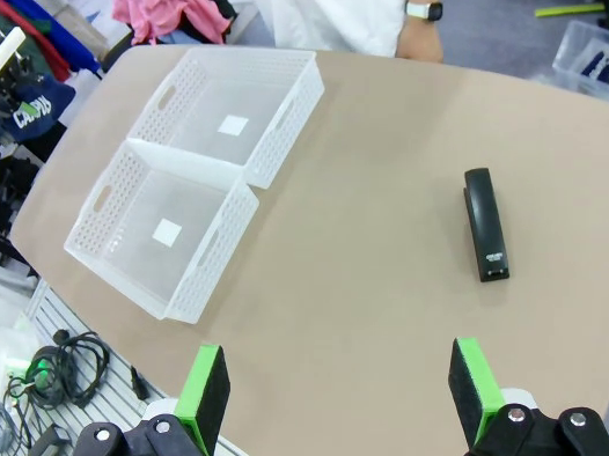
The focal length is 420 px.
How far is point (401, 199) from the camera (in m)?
0.52
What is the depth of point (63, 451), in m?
0.67
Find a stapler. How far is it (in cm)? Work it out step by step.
Location: (483, 226)
Opposite edges: (475, 169), (495, 278)
Size in the image = √((495 - 475)² + (278 - 169)²) = 111 px
Physical size ≈ 11.9 cm
Depth = focal length · physical size / size in the image = 420 · 11.9 / 111 = 45.0 cm
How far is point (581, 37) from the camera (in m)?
1.49
